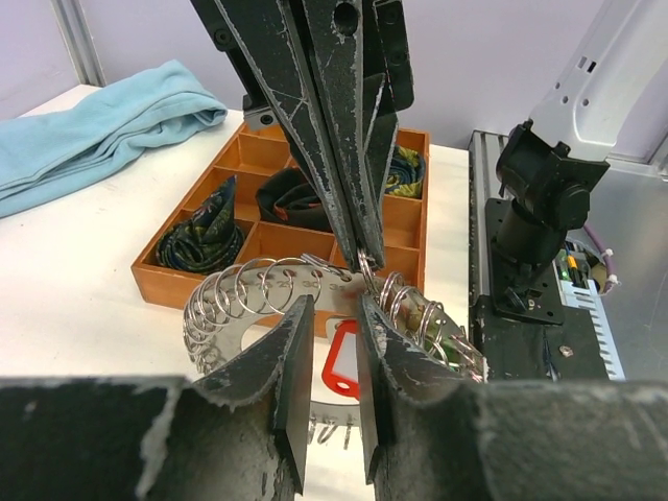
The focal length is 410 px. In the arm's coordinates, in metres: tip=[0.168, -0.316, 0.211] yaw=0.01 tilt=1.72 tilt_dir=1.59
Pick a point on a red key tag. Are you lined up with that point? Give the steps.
Red key tag: pixel (339, 373)
Where the gripper would land if it went straight down: (333, 318)
Gap right in the picture ~ 0.003 m
Gap up in the picture ~ -0.007 m
Picture right, in the arm's axes = (cos(yaw), sin(yaw)) = (cos(0.01), sin(0.01)) = (1.000, 0.010)
Picture up, in the arm's axes = (-sin(yaw), cos(yaw)) = (-0.010, 1.000)
Move = gap right * picture right + gap up * picture up = 0.003 * (1.000, 0.010) + (-0.007) * (-0.010, 1.000) = (0.003, -0.007) m
Target = tip + move = (0.168, -0.316) + (0.003, -0.007) = (0.171, -0.323) m
Distance to move = sqrt(0.003**2 + (-0.007)**2) = 0.008 m
Lined up (within 0.02 m)? 0.008 < 0.02, so yes
